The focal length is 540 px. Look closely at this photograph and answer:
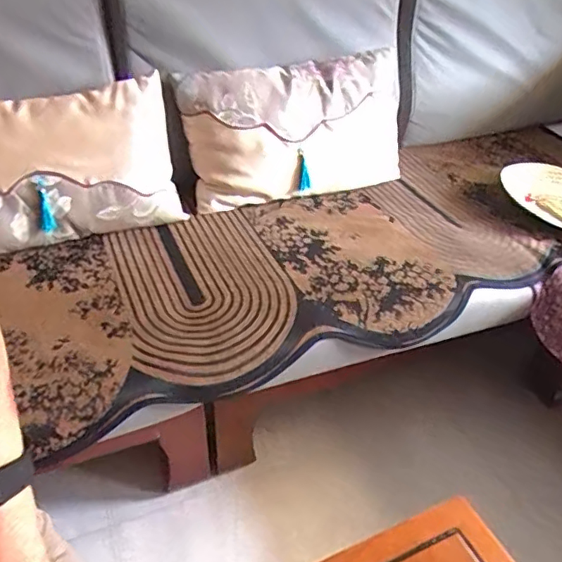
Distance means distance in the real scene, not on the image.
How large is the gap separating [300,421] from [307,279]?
402mm

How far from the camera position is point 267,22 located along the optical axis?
1188 mm

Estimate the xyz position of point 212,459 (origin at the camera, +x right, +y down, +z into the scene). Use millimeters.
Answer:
(-138, 358, 1082)

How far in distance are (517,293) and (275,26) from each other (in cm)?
76.4

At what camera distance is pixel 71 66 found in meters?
1.064

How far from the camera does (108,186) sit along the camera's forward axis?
1060mm

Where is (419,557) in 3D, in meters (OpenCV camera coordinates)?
(0.117, 0.233, 0.455)

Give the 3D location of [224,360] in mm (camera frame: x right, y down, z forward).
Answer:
(-90, 125, 853)

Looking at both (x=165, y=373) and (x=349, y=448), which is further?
(x=349, y=448)

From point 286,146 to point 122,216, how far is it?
0.384m

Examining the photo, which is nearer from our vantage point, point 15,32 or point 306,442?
point 15,32

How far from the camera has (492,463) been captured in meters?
1.188

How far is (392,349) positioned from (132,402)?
1.509ft

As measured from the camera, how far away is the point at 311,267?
1.058 metres

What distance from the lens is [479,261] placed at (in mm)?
1107

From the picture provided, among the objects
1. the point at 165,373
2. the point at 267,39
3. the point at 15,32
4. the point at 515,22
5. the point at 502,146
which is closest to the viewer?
the point at 165,373

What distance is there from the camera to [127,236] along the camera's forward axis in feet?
3.676

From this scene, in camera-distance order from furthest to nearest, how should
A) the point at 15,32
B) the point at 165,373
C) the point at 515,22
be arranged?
the point at 515,22
the point at 15,32
the point at 165,373

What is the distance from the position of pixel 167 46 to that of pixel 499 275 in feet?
2.690

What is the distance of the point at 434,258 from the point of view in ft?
3.612

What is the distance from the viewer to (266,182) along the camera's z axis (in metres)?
1.204

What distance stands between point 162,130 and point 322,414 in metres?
0.733
